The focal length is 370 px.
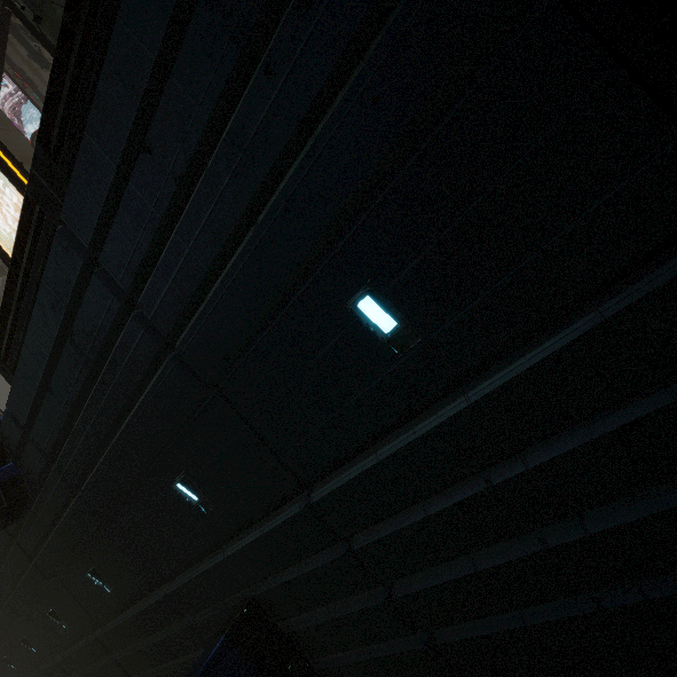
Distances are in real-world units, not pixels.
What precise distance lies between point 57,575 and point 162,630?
16.1ft

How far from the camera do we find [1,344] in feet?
30.9

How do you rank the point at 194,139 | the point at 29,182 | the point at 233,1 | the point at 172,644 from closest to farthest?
the point at 233,1
the point at 194,139
the point at 29,182
the point at 172,644

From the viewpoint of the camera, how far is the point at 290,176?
13.4ft

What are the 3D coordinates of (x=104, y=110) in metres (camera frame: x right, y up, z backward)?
(-3.04, 2.96, -4.88)

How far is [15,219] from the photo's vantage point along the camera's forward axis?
2652cm

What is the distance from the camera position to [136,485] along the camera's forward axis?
809 centimetres

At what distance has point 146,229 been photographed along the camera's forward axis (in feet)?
17.2

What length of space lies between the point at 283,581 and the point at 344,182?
669cm

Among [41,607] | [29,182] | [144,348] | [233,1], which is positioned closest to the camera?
[233,1]

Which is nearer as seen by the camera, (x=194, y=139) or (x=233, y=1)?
(x=233, y=1)

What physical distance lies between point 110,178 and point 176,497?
5.99 meters

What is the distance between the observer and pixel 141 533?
874cm

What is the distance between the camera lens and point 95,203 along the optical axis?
5.51 metres

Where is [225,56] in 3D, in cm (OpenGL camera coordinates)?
(-120, 298, -396)

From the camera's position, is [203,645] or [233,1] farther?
[203,645]

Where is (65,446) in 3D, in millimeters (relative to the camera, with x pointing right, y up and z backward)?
(-6209, -2461, -8452)

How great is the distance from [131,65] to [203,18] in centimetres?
120

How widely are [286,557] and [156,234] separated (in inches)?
220

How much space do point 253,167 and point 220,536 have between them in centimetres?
684

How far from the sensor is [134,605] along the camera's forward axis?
35.4 ft

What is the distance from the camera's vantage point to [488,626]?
4.95 metres

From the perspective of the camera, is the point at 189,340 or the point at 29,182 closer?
the point at 189,340
